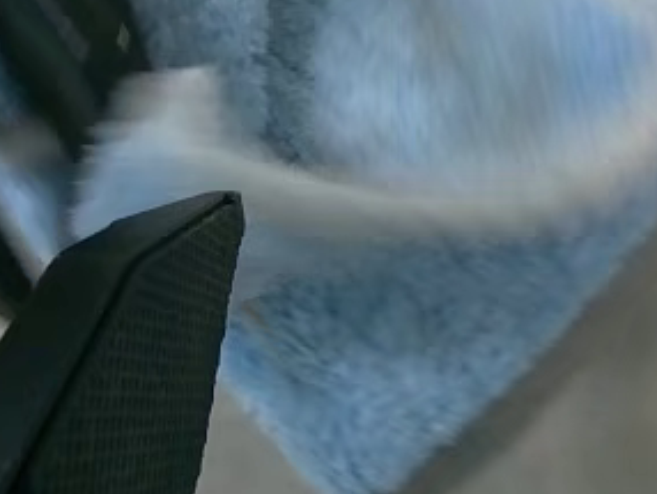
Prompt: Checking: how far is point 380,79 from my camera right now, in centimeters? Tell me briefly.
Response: Point 380,79 sits 16.7 centimeters from the camera.

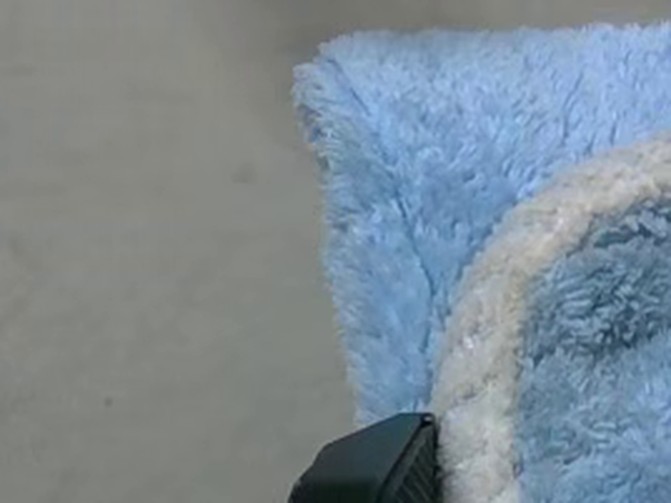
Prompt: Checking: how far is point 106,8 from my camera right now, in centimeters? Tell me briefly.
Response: Point 106,8 sits 15.5 centimeters from the camera.

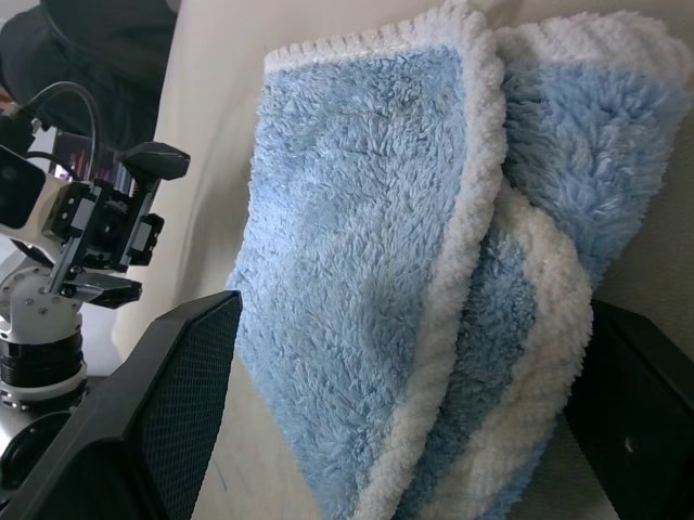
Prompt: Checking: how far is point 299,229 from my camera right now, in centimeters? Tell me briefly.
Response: Point 299,229 sits 13.5 centimeters from the camera.

